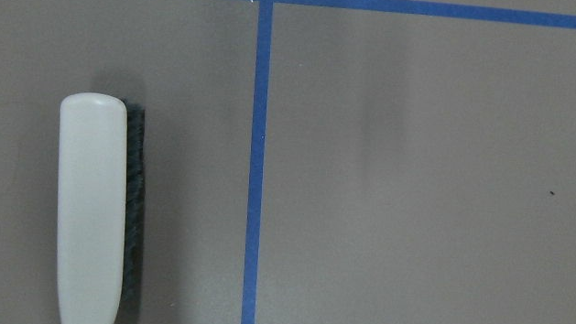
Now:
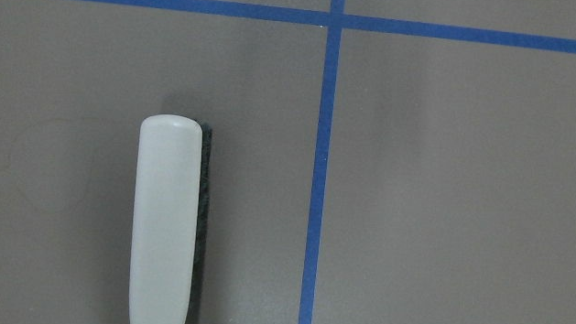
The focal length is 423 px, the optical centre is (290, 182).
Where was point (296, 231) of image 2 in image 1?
[236, 210]
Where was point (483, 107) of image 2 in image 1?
[418, 79]
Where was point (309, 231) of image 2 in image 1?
[250, 210]
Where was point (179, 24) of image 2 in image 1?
[104, 2]
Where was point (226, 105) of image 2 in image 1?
[158, 85]
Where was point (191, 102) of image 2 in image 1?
[121, 82]
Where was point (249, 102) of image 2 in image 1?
[181, 80]
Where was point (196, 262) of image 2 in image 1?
[134, 247]
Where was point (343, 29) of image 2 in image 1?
[275, 3]
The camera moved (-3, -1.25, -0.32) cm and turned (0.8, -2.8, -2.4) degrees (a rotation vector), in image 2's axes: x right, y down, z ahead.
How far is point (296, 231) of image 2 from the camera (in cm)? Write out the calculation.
Match in image 1: (236, 210)
Lens distortion: small
With the camera's turn undone = (236, 210) rotated by (-0.8, 2.8, 2.4) degrees = (256, 214)
Shift in x = 256 - 296 = -40 px
Pixels from centre = 256 - 290 = -34 px
Depth = (focal length * move right - pixels from centre * move ahead) / shift = (423 * (-3) - (-34) * (-0.32)) / (-40) = (-1269 - 10.88) / (-40) = -1279.88 / (-40) = 32.0 cm
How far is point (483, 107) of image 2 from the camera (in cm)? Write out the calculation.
Match in image 1: (418, 79)
Lens distortion: small
With the camera's turn undone = (418, 79) rotated by (-0.8, 2.8, 2.4) degrees = (445, 90)
Shift in x = 445 - 483 = -38 px
Pixels from centre = 445 - 290 = 155 px
Depth = (focal length * move right - pixels from centre * move ahead) / shift = (423 * (-3) - 155 * (-0.32)) / (-38) = (-1269 - (-49.6)) / (-38) = -1219.4 / (-38) = 32.1 cm
